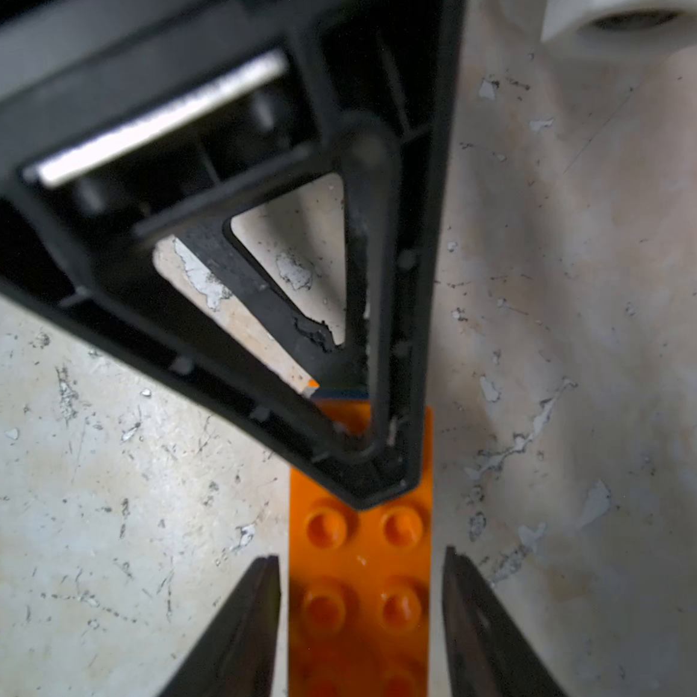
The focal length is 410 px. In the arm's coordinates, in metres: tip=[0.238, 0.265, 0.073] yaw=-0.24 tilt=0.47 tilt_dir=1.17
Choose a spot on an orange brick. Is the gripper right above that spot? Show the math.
Orange brick: at (361, 596)
Where the gripper would land: (350, 580)
Error right in the image ≈ 0.003 m
Error up in the image ≈ -0.002 m
Image right, in the arm's axes = (cos(yaw), sin(yaw)) = (cos(-0.24), sin(-0.24)) = (0.971, -0.238)
Image up, in the arm's axes = (-sin(yaw), cos(yaw)) = (0.238, 0.971)
Move = error right · image right + error up · image up = 0.003 · (0.971, -0.238) + (-0.002) · (0.238, 0.971) = (0.002, -0.003) m
Target = tip + move = (0.238, 0.265) + (0.002, -0.003) = (0.240, 0.262) m
Distance to move = √(0.002² + (-0.003)²) = 0.004 m
Lined up (within 0.02 m)? 0.004 < 0.02, so yes
